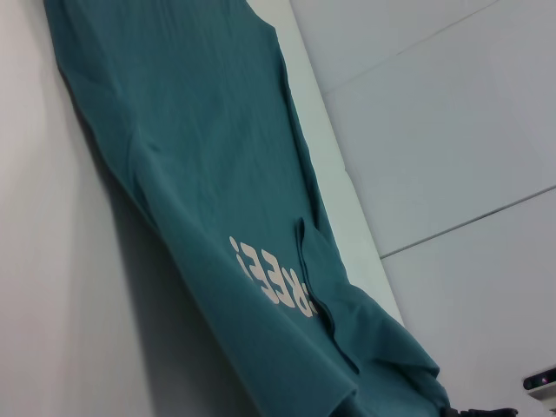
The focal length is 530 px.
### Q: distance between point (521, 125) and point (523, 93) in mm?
62 mm.

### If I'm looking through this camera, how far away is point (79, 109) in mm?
303 mm.

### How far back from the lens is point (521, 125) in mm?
935 mm.

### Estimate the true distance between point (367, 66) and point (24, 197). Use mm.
973 mm.

